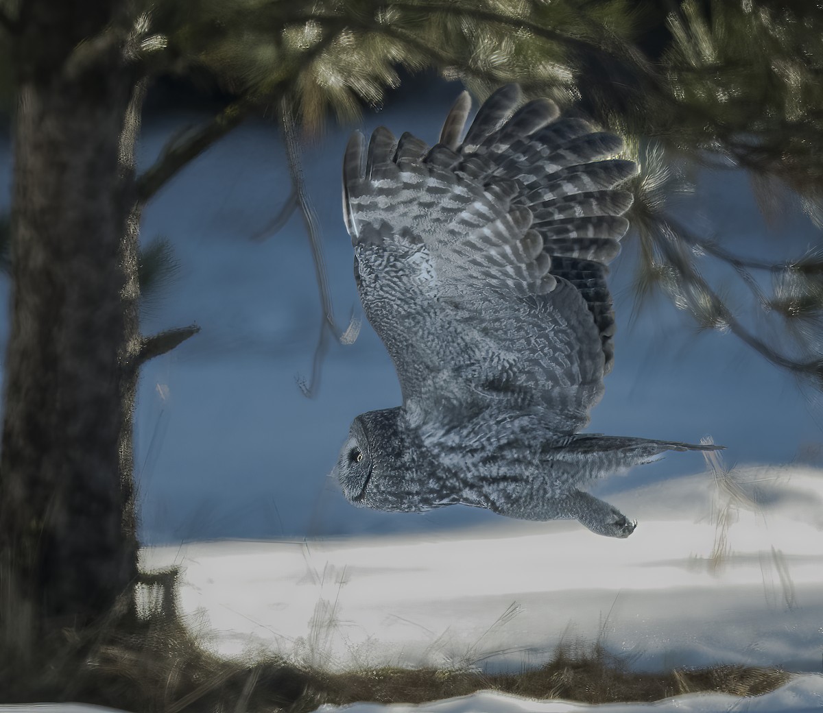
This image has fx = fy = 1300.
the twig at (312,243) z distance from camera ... 2.15 meters
